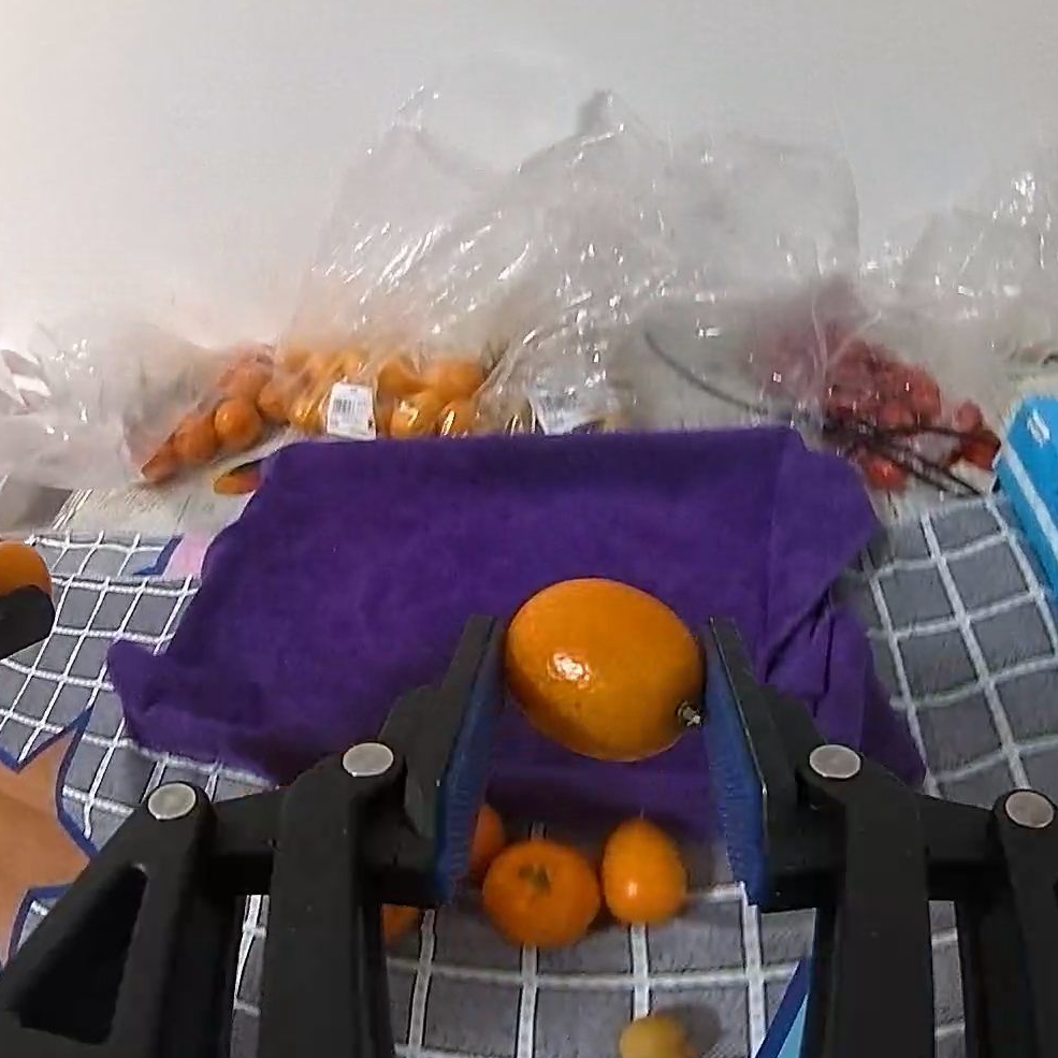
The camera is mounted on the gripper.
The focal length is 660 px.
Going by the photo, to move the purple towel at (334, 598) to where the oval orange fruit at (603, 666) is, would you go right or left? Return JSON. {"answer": "right"}
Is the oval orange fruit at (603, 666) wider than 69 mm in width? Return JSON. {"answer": false}
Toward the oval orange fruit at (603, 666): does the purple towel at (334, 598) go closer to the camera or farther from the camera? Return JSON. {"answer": "closer"}
